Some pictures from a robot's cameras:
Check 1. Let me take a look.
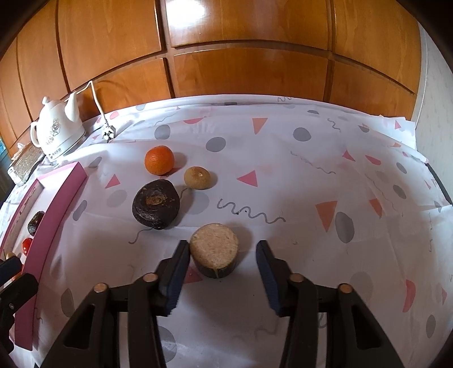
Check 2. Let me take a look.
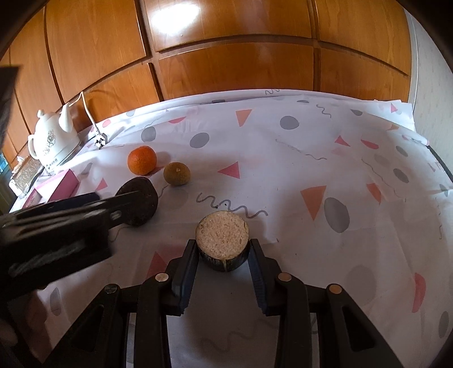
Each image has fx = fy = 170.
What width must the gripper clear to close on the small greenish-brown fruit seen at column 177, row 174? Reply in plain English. It measures about 29 millimetres.
